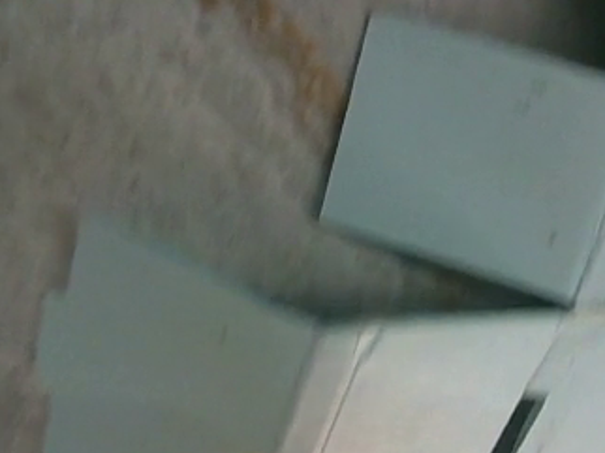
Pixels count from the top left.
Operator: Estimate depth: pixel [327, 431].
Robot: 10.9 cm, roughly.
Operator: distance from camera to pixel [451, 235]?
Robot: About 12.3 cm.
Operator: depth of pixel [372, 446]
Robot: Close to 11.5 cm.
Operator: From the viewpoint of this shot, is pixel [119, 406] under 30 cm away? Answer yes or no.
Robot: Yes
